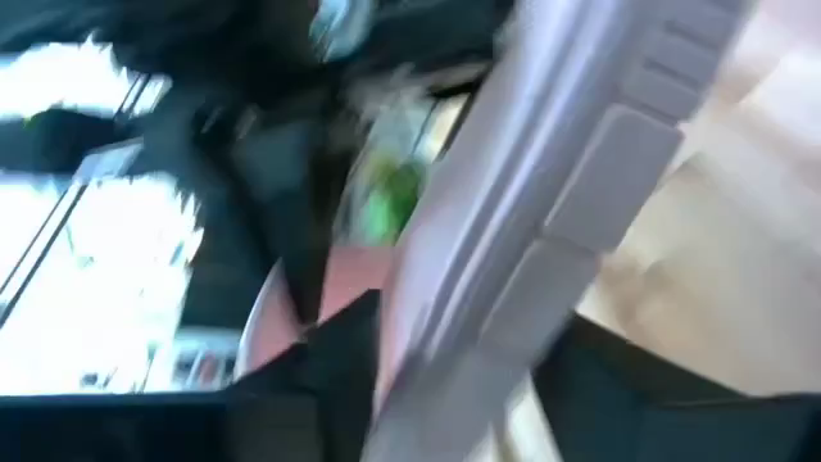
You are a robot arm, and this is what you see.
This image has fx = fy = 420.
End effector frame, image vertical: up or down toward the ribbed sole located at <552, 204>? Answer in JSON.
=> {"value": "up"}
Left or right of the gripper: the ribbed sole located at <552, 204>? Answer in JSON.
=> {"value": "right"}
